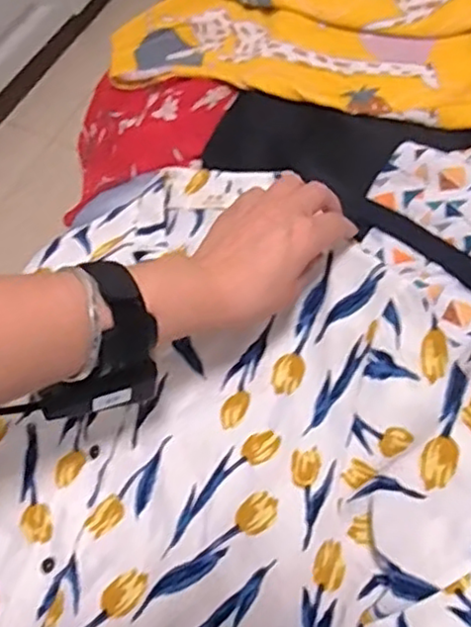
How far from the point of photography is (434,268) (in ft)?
1.643

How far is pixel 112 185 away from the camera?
2.188ft

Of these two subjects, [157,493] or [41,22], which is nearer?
[157,493]

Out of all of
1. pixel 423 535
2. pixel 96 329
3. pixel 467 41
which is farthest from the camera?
pixel 467 41

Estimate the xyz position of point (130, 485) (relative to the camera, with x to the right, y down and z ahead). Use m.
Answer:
(-0.076, 0.123, 0.490)

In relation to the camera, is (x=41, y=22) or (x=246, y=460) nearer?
(x=246, y=460)

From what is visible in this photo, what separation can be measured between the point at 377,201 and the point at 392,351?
0.129 meters

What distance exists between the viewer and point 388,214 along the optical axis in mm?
532

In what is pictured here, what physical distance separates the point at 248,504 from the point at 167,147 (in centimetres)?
35.1

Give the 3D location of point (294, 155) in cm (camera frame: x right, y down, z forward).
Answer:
(5.2, -14.0, 57.9)

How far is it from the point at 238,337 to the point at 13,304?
0.234 m

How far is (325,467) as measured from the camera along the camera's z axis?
48.5 centimetres

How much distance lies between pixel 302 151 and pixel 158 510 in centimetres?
32.0

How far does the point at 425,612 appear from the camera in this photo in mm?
402

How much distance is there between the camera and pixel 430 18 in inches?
22.23

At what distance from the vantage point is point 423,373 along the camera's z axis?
1.568 ft

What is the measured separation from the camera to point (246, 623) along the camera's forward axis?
443mm

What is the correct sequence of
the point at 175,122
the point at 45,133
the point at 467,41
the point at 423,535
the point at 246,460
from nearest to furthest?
the point at 423,535, the point at 246,460, the point at 467,41, the point at 175,122, the point at 45,133

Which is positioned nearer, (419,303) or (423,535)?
(423,535)

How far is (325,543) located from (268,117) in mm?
362

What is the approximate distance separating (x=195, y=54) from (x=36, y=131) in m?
0.766

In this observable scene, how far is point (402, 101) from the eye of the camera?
0.566 meters

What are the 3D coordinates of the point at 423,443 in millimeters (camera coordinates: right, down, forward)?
(127, 87, 445)
